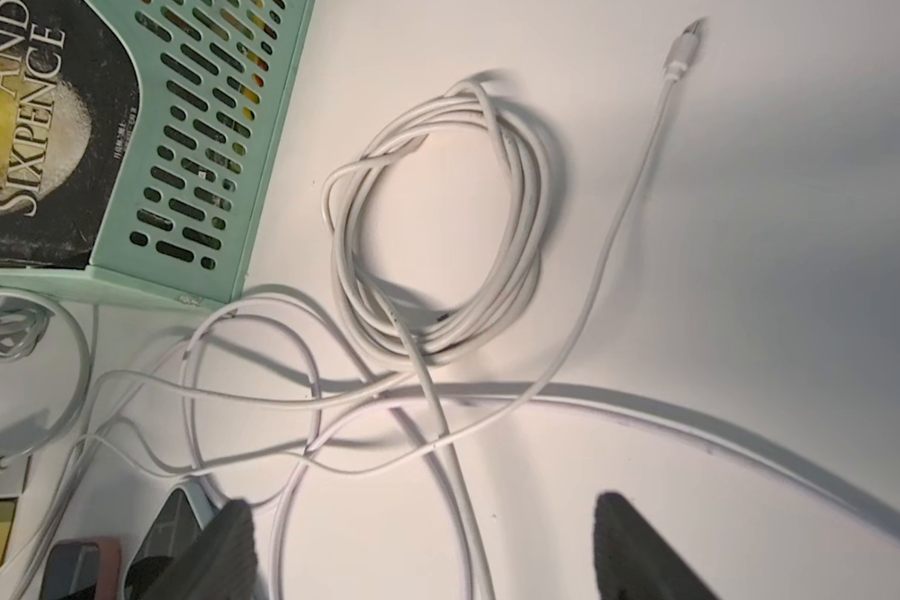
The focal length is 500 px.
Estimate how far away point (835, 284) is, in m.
0.161
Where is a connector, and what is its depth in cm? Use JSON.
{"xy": [688, 44], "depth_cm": 21.4}
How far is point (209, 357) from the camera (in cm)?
32.2
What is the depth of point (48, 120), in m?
0.287
